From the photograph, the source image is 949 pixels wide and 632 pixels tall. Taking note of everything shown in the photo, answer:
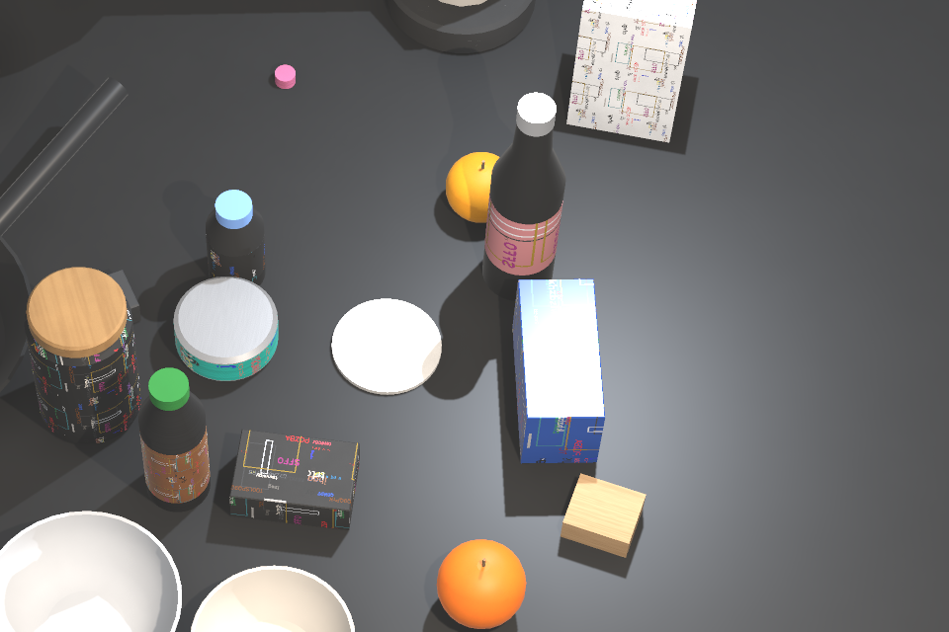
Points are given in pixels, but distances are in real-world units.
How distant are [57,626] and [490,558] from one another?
0.34 meters

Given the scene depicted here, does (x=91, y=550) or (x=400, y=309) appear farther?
(x=400, y=309)

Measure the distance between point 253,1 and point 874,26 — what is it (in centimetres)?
56.4

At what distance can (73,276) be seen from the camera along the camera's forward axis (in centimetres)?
196.9

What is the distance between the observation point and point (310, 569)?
201.0cm

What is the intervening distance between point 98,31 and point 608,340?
0.55m

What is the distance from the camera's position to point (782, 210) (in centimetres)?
221.6

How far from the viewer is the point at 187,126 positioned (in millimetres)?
2231

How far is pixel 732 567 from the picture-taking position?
2029 millimetres

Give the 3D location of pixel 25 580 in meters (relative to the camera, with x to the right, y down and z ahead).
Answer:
(-0.347, 0.204, 1.973)

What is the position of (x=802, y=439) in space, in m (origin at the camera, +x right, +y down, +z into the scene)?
(0.268, 0.102, 2.095)

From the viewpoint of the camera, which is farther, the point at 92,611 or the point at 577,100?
the point at 577,100

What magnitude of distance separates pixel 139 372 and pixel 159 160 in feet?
0.70

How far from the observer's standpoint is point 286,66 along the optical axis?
2.26 m

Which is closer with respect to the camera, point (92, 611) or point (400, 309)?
point (92, 611)

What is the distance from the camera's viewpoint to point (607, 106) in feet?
7.28

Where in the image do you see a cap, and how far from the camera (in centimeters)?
(285, 76), 225.2 centimeters

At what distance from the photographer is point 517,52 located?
2.29 m
